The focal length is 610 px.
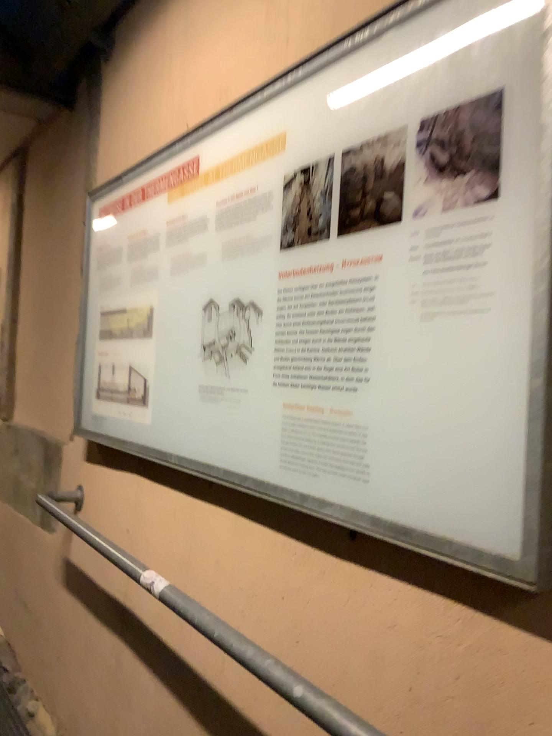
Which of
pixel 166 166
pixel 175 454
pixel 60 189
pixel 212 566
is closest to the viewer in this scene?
pixel 212 566

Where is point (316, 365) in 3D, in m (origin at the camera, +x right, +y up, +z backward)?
(0.08, -0.01, -1.16)

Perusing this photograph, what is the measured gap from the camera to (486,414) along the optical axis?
0.85 metres

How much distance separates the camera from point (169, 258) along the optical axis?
5.82 feet

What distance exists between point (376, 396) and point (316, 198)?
43 cm

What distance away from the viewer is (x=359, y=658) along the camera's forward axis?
1028 mm

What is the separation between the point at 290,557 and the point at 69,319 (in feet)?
6.41

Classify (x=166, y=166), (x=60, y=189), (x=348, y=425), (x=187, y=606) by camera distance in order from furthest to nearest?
(x=60, y=189) > (x=166, y=166) > (x=187, y=606) > (x=348, y=425)

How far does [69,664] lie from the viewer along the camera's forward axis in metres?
2.28

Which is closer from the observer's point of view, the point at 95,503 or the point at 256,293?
the point at 256,293

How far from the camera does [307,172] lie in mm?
1221

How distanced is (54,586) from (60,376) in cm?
95

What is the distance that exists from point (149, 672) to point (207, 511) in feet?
1.79

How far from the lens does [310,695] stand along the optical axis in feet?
3.18

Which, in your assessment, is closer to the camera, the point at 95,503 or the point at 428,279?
the point at 428,279

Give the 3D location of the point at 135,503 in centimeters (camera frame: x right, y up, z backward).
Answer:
(-44, -45, -190)

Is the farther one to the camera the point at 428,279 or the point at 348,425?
the point at 348,425

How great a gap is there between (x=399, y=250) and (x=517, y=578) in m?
0.52

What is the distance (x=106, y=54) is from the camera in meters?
2.39

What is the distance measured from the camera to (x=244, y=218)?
1.42m

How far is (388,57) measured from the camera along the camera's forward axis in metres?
1.05

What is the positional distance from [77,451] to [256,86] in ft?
5.36

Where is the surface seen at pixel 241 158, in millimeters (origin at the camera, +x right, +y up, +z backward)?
(-80, 485, -1467)
